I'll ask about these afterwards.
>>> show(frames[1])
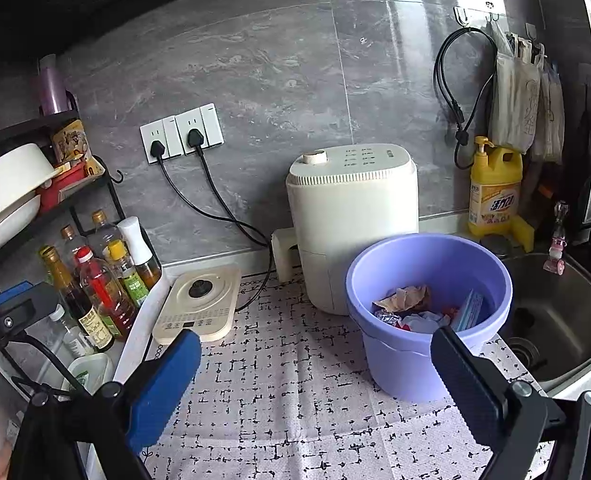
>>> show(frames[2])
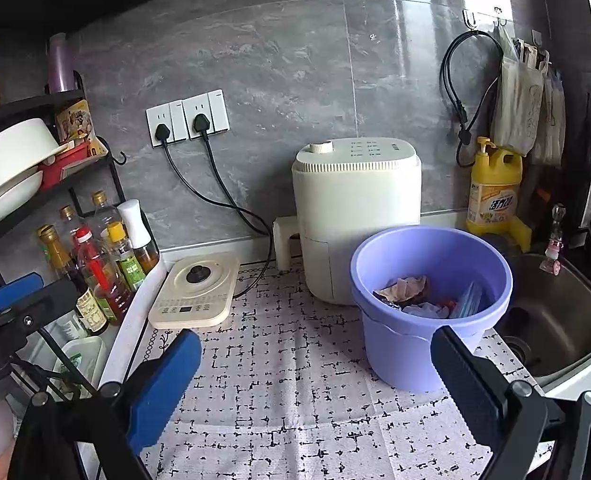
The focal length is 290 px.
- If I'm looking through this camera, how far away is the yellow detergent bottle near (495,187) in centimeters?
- About 54.4 centimeters from the camera.
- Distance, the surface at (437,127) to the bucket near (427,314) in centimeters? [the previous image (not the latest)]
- Just about 41.8 centimeters.
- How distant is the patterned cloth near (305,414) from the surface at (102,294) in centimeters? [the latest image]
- About 45.2 centimeters, straight-line.
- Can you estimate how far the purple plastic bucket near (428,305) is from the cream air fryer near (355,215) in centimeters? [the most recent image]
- It comes to 16.9 centimeters.
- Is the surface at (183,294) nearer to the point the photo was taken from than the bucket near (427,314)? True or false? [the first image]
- False
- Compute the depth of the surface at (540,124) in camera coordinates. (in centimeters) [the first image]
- Approximately 45.4 centimeters.
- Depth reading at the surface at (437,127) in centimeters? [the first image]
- The camera is 55.3 centimeters from the surface at (437,127).
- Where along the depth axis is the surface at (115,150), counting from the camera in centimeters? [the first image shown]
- Its depth is about 54.8 centimeters.
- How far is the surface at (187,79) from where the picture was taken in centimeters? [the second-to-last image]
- It's 49.4 centimeters away.
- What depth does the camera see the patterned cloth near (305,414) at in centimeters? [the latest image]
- The patterned cloth near (305,414) sits about 33.2 centimeters away.
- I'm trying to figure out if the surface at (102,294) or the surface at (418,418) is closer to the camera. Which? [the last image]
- The surface at (418,418) is in front.
